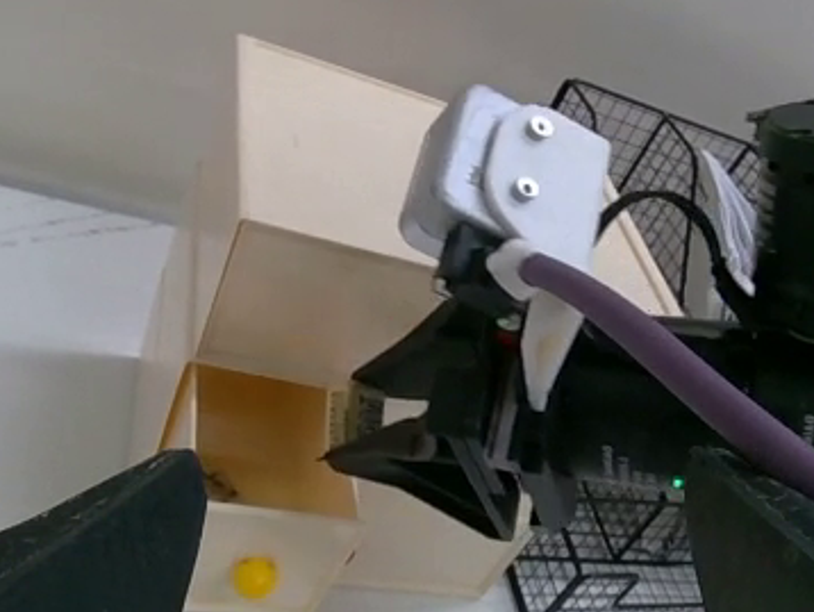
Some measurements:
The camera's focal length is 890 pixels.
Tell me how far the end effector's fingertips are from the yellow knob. 0.250 metres
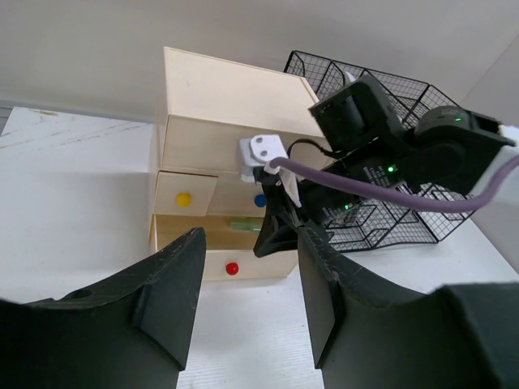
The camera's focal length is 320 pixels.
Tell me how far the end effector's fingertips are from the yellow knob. 0.283 metres
